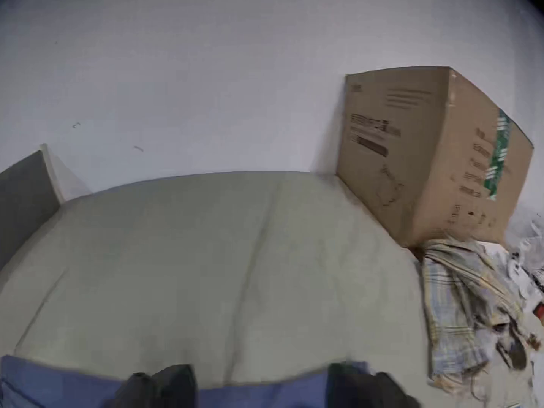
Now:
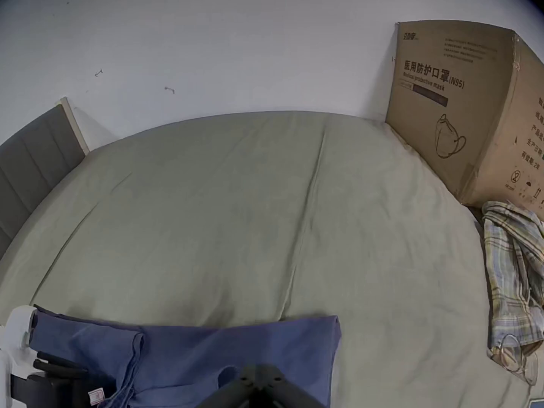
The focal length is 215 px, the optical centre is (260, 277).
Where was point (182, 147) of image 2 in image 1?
[149, 209]
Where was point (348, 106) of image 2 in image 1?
[301, 162]
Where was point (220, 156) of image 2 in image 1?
[181, 221]
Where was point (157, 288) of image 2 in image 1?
[127, 344]
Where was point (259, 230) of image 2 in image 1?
[211, 294]
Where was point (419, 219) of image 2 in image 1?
[355, 270]
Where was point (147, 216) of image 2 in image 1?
[117, 278]
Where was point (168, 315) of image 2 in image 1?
[137, 367]
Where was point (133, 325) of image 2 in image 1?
[104, 378]
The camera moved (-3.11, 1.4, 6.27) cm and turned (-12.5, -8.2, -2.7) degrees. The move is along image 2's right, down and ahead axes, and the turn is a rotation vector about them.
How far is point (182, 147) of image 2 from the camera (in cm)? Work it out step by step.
In image 1: (149, 209)
Lens distortion: too large to triangulate
Estimated depth ≈ 53.7 cm
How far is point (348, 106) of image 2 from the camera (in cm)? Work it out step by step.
In image 1: (301, 162)
Lens distortion: too large to triangulate
Estimated depth ≈ 66.6 cm
